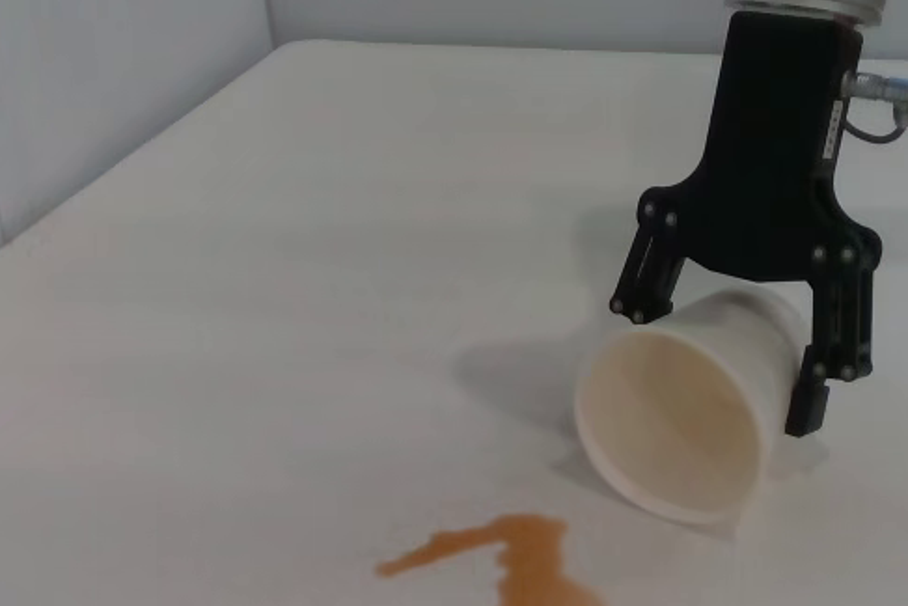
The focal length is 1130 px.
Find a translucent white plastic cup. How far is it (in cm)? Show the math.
Position in the image: (679, 416)
Opposite edges: (576, 380), (785, 421)
Size in the image = sqrt((785 - 576)^2 + (421 - 380)^2) = 213 px
Actual size ≈ 7.8 cm
Depth = focal length * actual size / size in the image = 1130 * 7.8 / 213 = 41.4 cm
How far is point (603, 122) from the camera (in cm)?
77.0
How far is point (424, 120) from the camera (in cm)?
77.7
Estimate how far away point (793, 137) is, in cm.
38.2
